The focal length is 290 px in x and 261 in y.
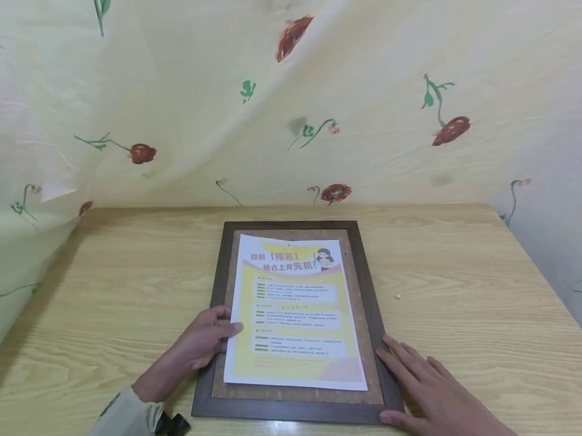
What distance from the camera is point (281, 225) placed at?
2.152 feet

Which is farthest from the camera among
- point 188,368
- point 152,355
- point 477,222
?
point 477,222

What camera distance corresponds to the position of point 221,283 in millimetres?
546

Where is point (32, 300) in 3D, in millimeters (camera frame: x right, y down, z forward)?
(-514, 183, 522)

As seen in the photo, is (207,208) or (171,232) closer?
(171,232)

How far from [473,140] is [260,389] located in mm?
600

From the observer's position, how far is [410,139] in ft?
1.870

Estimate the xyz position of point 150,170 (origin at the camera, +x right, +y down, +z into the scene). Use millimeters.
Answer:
(-310, -117, 604)

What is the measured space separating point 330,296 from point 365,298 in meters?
0.062

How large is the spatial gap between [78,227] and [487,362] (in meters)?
0.863

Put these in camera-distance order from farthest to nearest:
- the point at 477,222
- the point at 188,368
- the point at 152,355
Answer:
the point at 477,222
the point at 152,355
the point at 188,368

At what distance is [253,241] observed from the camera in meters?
0.600

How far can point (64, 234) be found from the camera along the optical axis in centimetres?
60.9

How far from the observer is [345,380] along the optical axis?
43.7 cm

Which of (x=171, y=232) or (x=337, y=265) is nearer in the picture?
(x=337, y=265)

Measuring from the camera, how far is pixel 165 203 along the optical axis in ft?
2.309

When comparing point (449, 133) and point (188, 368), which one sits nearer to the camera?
point (188, 368)

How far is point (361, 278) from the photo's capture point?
56.4 cm

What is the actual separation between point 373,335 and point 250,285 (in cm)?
22.8

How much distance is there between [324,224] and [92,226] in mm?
553

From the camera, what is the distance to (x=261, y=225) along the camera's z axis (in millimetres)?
654

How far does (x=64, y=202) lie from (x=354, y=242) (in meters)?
0.598

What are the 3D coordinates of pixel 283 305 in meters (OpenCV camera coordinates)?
(-0.015, 0.175, 0.515)
